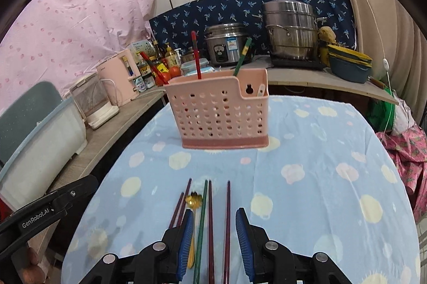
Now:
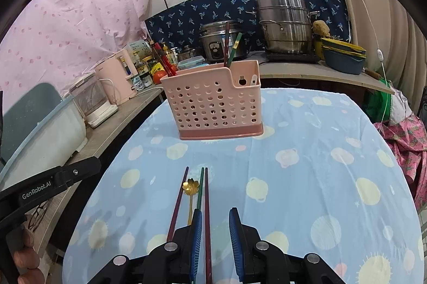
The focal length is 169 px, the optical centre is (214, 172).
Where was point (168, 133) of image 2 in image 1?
[170, 140]
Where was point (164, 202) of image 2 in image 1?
[166, 215]
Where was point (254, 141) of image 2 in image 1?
[259, 154]
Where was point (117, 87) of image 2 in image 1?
[119, 88]
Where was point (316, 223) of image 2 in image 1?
[319, 242]
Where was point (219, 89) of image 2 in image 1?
[225, 99]
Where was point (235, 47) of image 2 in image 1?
[244, 53]
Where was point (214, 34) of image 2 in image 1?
[219, 36]
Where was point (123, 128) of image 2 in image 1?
[124, 132]
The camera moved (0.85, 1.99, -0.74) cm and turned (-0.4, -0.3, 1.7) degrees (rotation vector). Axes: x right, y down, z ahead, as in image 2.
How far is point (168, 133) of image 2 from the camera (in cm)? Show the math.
Same point in image 1: (170, 140)
Lens distortion: small
Without the rotation = (170, 140) rotated by (0.4, 0.3, -1.7) degrees = (170, 140)
Shift in y = 140 - 133 = 7 px, too small to triangulate
Depth ≈ 40.1 cm
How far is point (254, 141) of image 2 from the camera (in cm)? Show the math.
Same point in image 1: (259, 154)
Lens distortion: small
Without the rotation = (259, 154) rotated by (0.4, 0.3, -1.7) degrees = (259, 151)
Shift in y = 151 - 141 = 10 px
Pixels from centre = 151 - 172 = -21 px
Depth = (focal length × move down - pixels from centre × move ahead) / shift = (169 × 1.99 - (-21) × (-0.74)) / 10 = (336.31 - 15.54) / 10 = 320.77 / 10 = 32.1 cm
